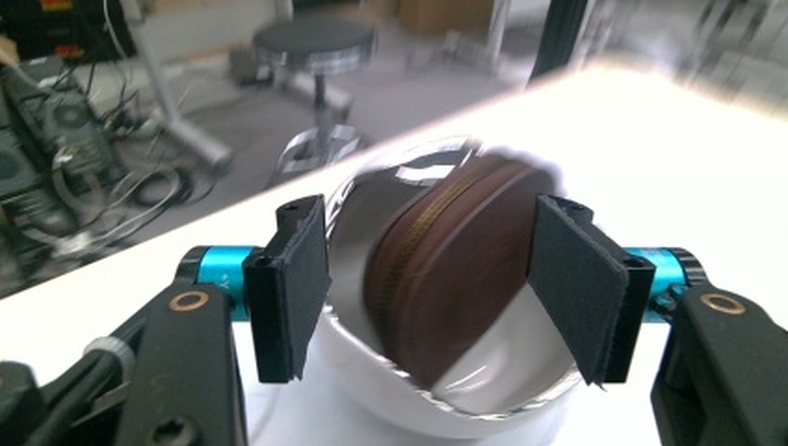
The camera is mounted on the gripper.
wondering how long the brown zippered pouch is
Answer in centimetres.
8.9
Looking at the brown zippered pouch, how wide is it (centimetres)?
5.8
